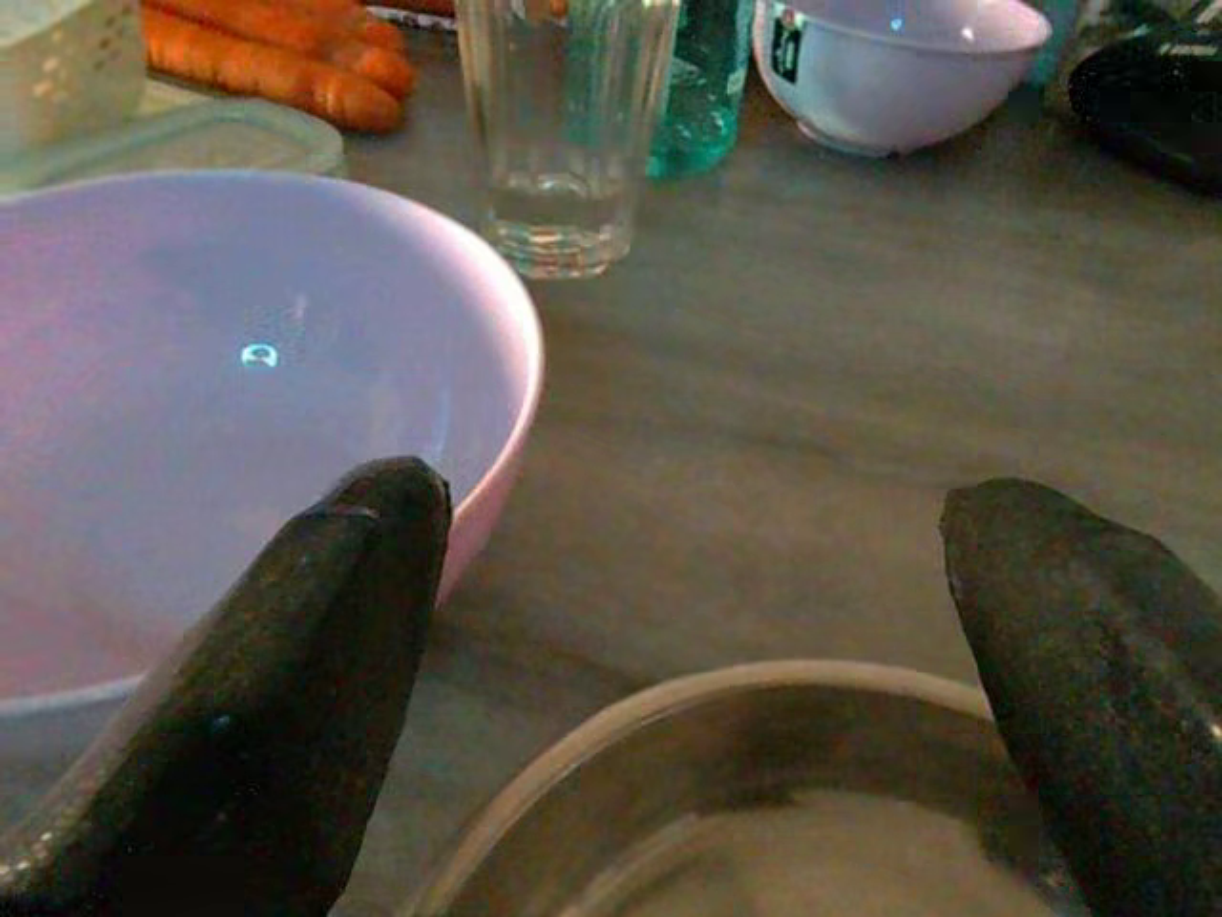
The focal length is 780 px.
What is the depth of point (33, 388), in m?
0.170
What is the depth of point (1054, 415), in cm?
23.5
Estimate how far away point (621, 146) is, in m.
0.248
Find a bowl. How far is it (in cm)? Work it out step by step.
Position in the image: (881, 77)
Opposite edges: (762, 78), (1020, 78)
Span in the image = 1020 - 762 = 258 px
True span ≈ 11.0 cm
Distance = focal length · true span / span in the image = 780 · 11.0 / 258 = 33.3 cm
